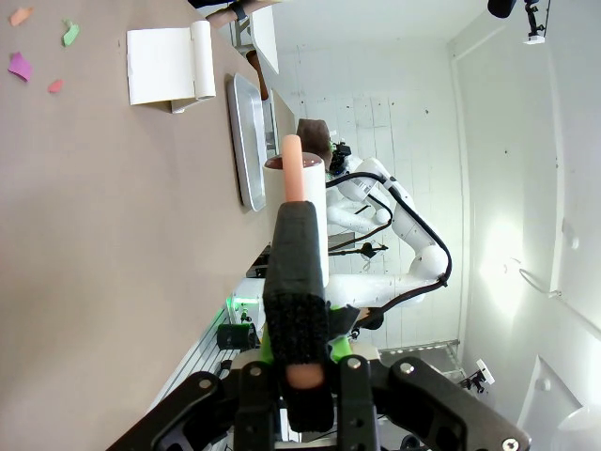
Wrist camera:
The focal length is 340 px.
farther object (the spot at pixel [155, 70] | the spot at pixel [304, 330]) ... spot at pixel [155, 70]
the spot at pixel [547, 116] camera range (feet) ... 6.6
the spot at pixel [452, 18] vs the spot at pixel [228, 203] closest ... spot at pixel [228, 203]
